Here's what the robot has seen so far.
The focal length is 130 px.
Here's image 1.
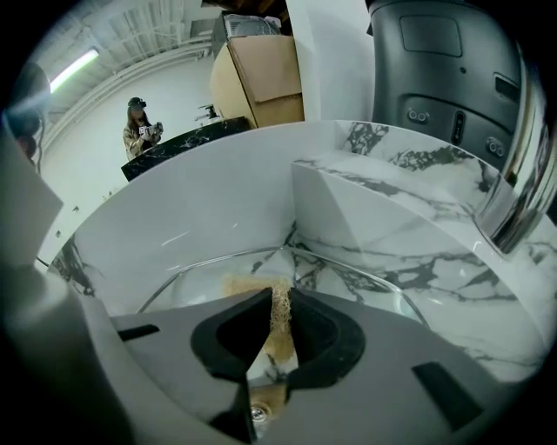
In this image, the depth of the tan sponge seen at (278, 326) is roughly 3.7 inches.
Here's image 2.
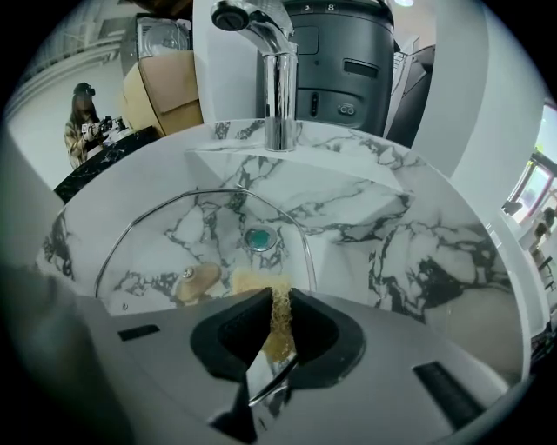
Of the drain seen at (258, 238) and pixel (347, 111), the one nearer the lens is the drain seen at (258, 238).
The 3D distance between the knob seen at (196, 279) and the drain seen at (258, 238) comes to 4.7 inches.
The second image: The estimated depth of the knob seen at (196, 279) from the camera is 5.7 inches.
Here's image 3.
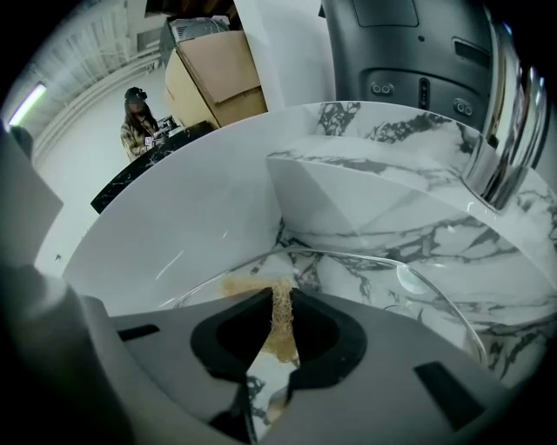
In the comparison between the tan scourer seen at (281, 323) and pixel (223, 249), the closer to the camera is the tan scourer seen at (281, 323).
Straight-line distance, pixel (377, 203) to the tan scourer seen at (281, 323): 4.7 inches.
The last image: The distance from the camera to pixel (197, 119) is 15.7 inches.
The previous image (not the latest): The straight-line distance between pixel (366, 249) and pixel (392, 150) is 6.4 inches.
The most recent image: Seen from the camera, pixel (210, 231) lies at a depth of 4.5 inches.
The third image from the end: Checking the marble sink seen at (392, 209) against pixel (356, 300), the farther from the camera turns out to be pixel (356, 300).
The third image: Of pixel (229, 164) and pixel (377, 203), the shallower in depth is pixel (377, 203).
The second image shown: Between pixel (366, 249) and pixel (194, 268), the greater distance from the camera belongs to pixel (366, 249).
